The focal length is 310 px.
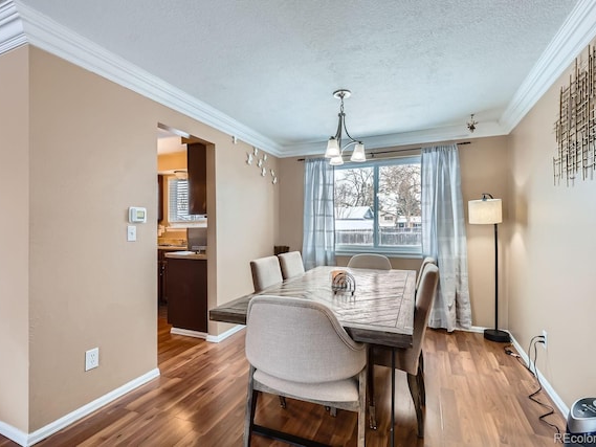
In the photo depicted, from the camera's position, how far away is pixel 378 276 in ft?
9.12

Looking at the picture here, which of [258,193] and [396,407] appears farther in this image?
[258,193]

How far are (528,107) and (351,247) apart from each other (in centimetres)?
240

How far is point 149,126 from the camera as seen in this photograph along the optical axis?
249 centimetres

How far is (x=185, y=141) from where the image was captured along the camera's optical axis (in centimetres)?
353

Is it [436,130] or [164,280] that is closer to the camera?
[436,130]

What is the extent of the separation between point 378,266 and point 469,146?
185cm

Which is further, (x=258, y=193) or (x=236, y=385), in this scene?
(x=258, y=193)

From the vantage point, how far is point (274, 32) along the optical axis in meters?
1.90

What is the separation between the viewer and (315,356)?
135 centimetres

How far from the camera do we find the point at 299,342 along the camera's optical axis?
1.35 m

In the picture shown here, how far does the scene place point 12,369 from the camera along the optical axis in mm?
1732

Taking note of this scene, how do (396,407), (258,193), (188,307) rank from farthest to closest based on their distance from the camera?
(258,193) → (188,307) → (396,407)

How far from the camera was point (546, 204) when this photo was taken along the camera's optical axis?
2.47 metres

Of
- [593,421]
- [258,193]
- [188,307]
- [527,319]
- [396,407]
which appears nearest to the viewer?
[593,421]

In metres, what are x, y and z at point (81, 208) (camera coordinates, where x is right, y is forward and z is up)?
(-1.40, 1.97, 0.09)

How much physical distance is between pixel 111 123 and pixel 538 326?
3579 millimetres

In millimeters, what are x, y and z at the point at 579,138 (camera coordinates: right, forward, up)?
(1651, 1911, 499)

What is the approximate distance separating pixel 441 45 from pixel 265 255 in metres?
3.07

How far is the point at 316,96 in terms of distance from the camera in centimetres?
287

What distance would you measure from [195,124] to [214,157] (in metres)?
0.40

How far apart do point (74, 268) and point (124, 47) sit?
57.8 inches

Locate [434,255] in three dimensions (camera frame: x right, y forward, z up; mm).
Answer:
(1617, 3809, -387)
